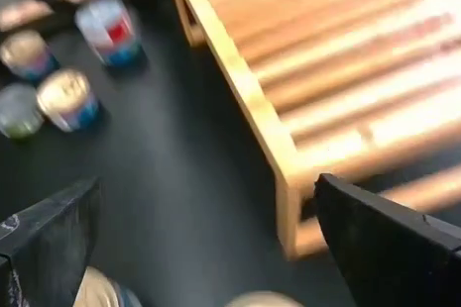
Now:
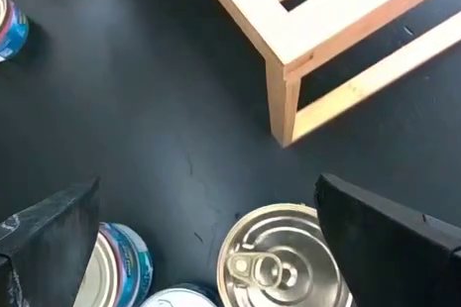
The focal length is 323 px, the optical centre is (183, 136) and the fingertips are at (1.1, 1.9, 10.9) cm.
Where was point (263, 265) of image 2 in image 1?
out of view
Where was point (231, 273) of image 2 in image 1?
out of view
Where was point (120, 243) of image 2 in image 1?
[124, 301]
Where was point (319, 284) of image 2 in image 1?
out of view
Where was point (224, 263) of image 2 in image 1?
out of view
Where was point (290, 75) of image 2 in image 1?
[293, 192]
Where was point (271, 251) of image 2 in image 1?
out of view
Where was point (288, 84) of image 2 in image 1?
[290, 199]
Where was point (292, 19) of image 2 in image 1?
[299, 158]
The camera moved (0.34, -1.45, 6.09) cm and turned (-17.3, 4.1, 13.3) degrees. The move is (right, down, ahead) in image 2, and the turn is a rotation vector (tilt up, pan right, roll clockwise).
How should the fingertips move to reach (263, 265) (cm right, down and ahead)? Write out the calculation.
Same point in image 1: out of view, so can't triangulate
Estimated depth: about 19.1 cm
Right of the camera = (x - centre x) * depth / focal length = (263 - 183) * 19.1 / 323 = 4.7 cm
Down from the camera = (y - centre y) * depth / focal length = (265 - 136) * 19.1 / 323 = 7.6 cm
Offset = (right, down, depth) - fingertips = (4.7, 7.6, 19.1) - (1.1, 1.9, 10.9) = (3.6, 5.7, 8.2) cm
Is that point where the fingertips would close? no
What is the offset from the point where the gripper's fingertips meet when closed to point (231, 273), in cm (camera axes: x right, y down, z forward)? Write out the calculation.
Same point in image 1: out of view, so can't triangulate
Estimated depth: about 19.5 cm
Right of the camera = (x - centre x) * depth / focal length = (231 - 183) * 19.5 / 323 = 2.9 cm
Down from the camera = (y - centre y) * depth / focal length = (273 - 136) * 19.5 / 323 = 8.3 cm
Offset = (right, down, depth) - fingertips = (2.9, 8.3, 19.5) - (1.1, 1.9, 10.9) = (1.8, 6.4, 8.6) cm
Is that point where the fingertips would close? no
